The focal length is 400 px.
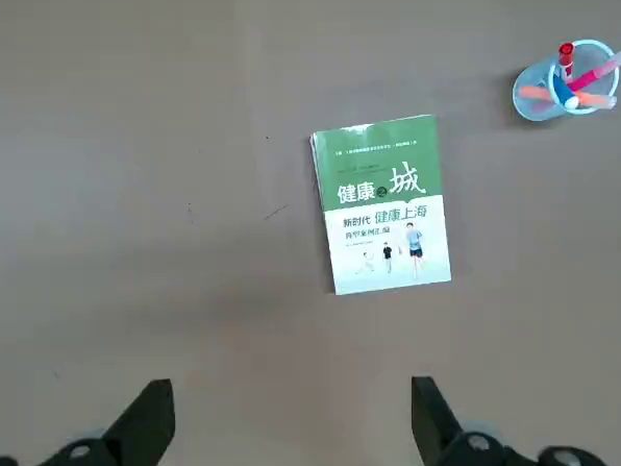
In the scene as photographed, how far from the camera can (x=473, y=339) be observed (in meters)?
0.651

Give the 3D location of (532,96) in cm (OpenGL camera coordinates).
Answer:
(31.4, 19.3, -56.1)

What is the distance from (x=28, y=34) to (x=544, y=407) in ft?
3.268

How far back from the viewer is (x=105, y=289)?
0.645m

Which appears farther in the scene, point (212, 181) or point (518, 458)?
point (212, 181)

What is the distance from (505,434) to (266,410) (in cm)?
41.1

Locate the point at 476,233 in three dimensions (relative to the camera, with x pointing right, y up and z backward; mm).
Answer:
(261, 0, -627)

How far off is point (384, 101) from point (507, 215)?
261 mm

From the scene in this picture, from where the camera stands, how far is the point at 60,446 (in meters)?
0.682

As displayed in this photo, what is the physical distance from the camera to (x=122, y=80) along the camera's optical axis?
60.1 cm

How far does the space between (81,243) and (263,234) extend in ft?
0.935

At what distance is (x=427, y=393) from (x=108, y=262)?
0.626 m

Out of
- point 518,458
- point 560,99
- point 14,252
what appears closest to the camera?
point 518,458

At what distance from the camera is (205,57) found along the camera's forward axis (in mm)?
596

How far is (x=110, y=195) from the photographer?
2.048ft

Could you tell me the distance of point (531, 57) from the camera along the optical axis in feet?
1.944

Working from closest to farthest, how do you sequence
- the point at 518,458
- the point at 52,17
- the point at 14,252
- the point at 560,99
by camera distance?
1. the point at 518,458
2. the point at 560,99
3. the point at 52,17
4. the point at 14,252

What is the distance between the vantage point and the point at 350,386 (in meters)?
0.664

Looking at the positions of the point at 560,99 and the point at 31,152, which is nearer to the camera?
the point at 560,99

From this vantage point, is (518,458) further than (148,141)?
No

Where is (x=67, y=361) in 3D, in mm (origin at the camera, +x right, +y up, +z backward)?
(-399, -211, -661)

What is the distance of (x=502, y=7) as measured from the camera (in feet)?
1.915

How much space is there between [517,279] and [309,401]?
0.393m
